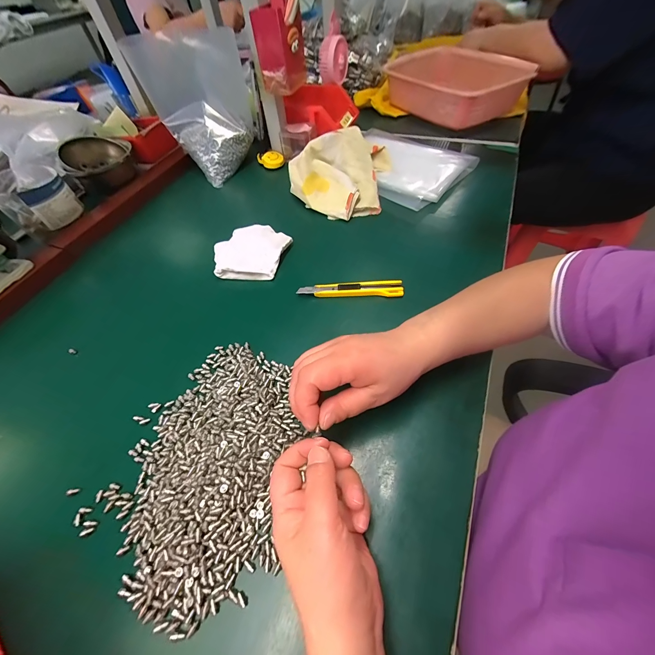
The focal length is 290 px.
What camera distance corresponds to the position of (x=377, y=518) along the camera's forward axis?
9.49 inches

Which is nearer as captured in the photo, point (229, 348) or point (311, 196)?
point (229, 348)

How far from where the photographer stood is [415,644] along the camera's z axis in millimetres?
193

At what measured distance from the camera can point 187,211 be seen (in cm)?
56.7

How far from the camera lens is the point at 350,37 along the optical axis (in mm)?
767

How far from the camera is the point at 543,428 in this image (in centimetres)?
25.0

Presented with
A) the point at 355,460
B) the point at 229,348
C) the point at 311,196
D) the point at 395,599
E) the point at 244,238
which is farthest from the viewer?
the point at 311,196

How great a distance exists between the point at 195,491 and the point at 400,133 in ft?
2.428

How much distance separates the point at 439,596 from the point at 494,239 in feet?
1.363

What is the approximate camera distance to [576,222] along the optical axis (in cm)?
87.7

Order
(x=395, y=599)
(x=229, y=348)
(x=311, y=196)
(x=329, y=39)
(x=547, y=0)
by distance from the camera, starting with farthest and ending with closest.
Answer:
1. (x=547, y=0)
2. (x=329, y=39)
3. (x=311, y=196)
4. (x=229, y=348)
5. (x=395, y=599)

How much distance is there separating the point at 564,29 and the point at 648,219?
2.112 feet

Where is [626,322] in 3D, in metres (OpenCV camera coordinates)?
(0.240, -0.004, 0.233)

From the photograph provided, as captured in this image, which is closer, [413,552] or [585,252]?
[413,552]

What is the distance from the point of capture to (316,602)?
16.2cm

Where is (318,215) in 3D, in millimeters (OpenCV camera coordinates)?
(-15, -189, 492)

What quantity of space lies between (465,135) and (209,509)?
751mm

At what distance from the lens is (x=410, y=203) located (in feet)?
1.560

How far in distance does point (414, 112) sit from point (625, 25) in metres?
0.393

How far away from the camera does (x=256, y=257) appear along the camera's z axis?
41.7 cm

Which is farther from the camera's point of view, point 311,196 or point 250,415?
point 311,196

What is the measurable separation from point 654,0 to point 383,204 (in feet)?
1.995

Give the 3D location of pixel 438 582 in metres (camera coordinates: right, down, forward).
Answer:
(0.081, 0.185, 0.212)
